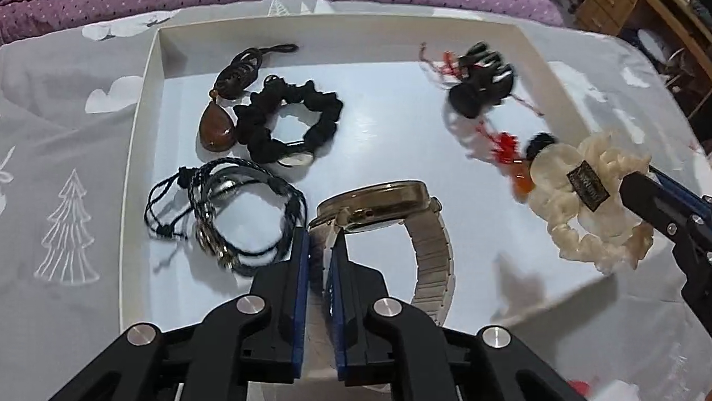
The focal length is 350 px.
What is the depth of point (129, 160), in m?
0.173
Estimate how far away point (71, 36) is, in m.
0.282
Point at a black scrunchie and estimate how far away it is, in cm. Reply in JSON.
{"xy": [290, 125], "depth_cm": 23.7}
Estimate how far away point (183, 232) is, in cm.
18.9
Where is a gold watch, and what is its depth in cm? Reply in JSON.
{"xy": [384, 208], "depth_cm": 12.1}
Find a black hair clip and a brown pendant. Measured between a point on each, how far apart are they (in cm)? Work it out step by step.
Black hair clip: at (480, 82), depth ≈ 23.6 cm
Brown pendant: at (217, 131), depth ≈ 21.8 cm
Gap in the image plane ≈ 18.8 cm
Depth gap = 23.6 − 21.8 = 1.8 cm
Distance = √(gap in the image plane² + depth gap²) = √(18.8² + 1.8²) = 18.9 cm
